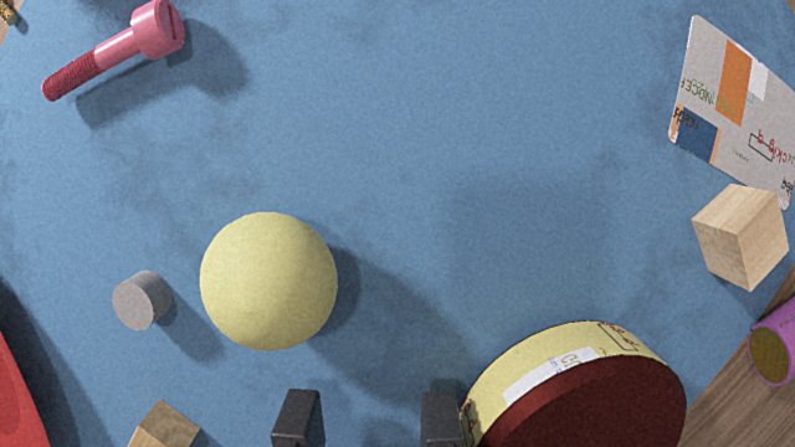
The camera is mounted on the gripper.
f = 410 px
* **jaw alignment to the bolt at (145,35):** 2.7 inches to the left, 5.0 inches up
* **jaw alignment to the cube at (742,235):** 4.9 inches to the right, 2.6 inches up
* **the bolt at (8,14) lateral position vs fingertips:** 6.2 inches to the left
